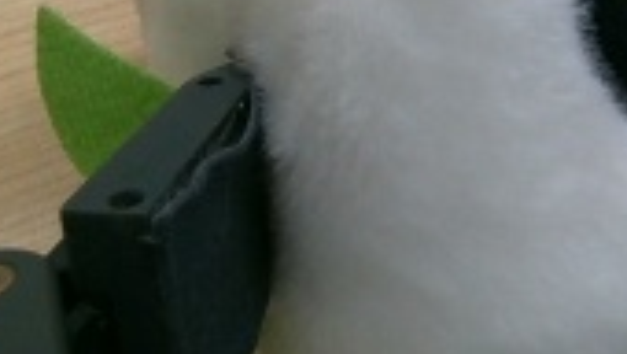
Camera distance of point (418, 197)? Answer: About 0.08 m
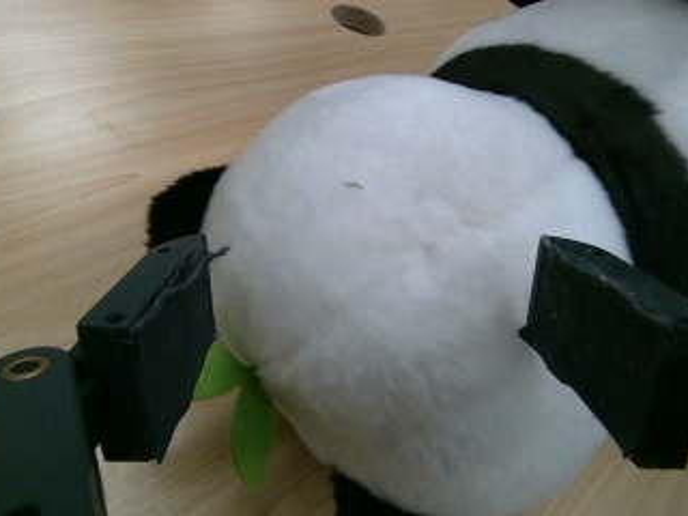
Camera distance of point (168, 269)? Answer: About 0.08 m
